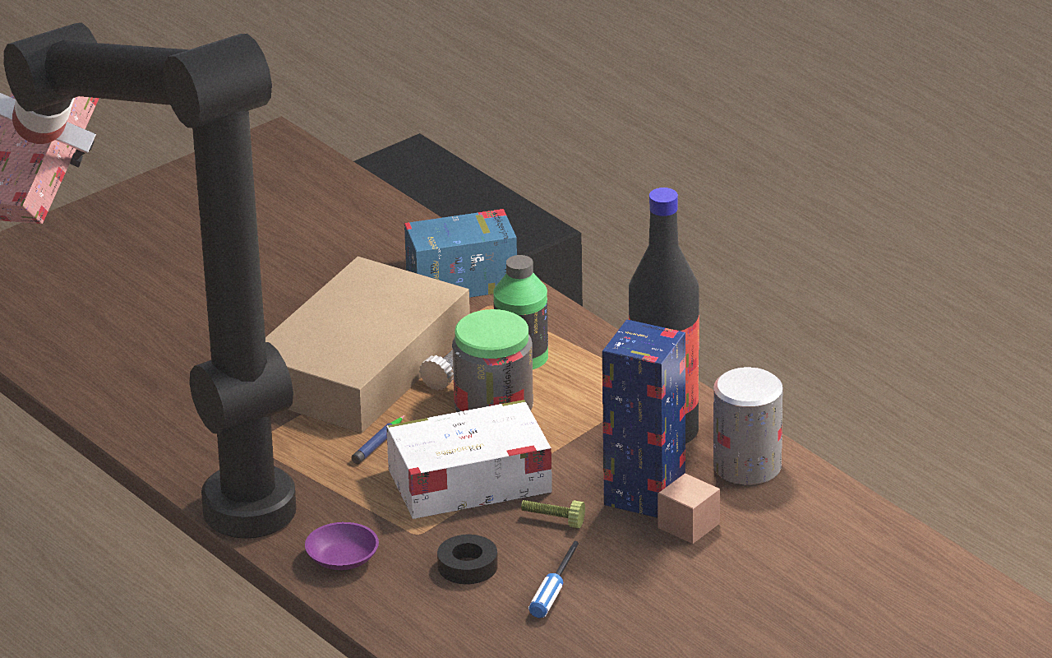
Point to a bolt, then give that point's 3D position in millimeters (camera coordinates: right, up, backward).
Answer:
[437,371], at (-99, -47, -4685)

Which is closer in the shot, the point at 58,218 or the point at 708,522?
the point at 708,522

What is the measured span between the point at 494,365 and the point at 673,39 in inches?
109.72

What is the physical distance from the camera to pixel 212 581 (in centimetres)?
598.9

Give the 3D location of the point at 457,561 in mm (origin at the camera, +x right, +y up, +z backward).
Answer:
(-72, -244, -4395)

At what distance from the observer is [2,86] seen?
7.209 meters

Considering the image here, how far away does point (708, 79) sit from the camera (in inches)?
282.72

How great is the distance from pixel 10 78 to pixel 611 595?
859 millimetres

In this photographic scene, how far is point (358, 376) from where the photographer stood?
15.162ft

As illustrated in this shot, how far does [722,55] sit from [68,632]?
190.1cm

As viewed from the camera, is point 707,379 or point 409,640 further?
point 707,379

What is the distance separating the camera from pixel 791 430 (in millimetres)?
6280

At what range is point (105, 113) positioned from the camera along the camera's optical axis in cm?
712.5

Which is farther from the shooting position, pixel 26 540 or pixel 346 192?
pixel 26 540

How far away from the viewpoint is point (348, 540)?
14.607ft

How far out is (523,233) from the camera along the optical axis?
5993 millimetres

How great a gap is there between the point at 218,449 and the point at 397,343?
11.98 inches

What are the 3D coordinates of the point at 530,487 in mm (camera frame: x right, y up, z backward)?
(5, -171, -4517)
